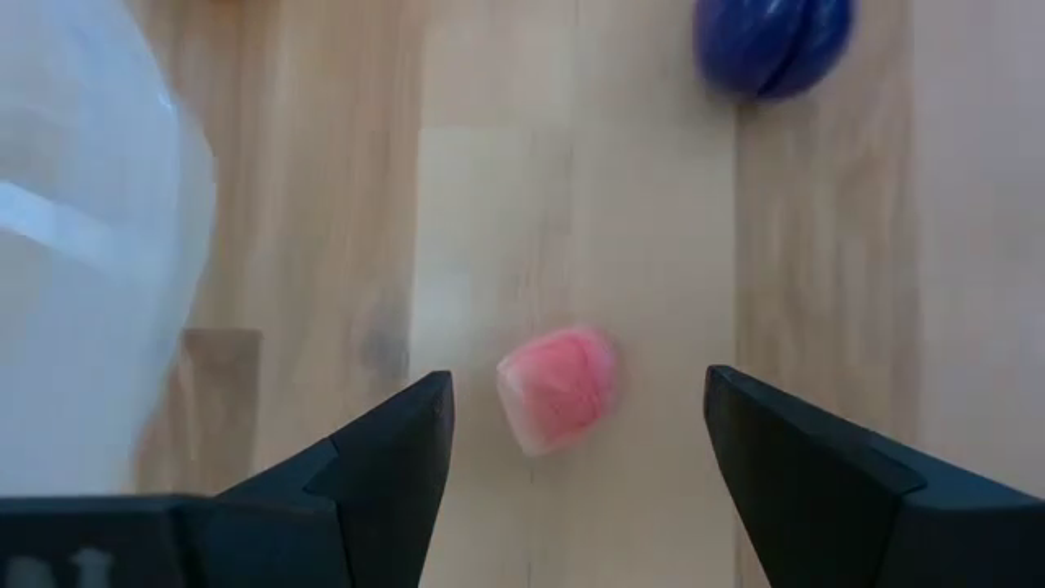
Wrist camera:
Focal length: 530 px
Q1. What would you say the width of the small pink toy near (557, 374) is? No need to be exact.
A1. 3 cm, roughly.

